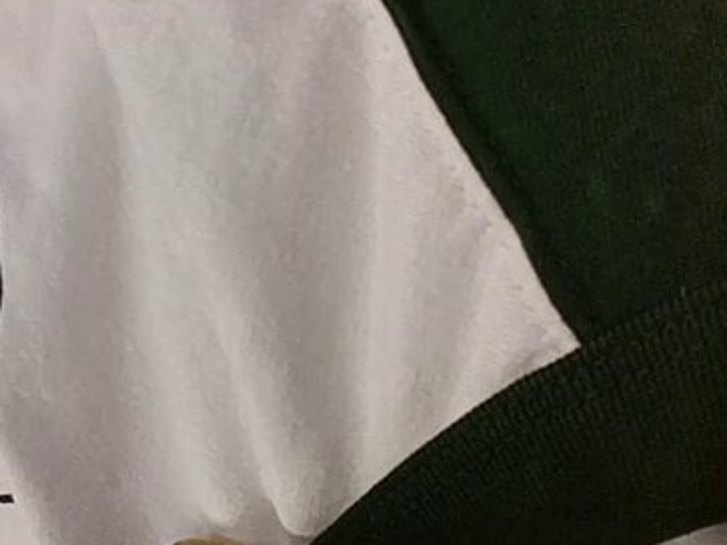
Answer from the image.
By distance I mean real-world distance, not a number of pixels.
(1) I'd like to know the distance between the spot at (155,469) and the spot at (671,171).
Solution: 3.8 inches
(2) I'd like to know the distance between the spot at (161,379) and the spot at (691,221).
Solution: 3.5 inches
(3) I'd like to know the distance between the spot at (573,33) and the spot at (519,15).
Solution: 0.3 inches
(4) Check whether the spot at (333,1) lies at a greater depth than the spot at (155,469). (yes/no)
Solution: No
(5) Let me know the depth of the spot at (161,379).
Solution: 4.5 inches
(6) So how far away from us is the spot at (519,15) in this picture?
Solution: 3.1 inches
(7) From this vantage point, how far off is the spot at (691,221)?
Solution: 2.7 inches
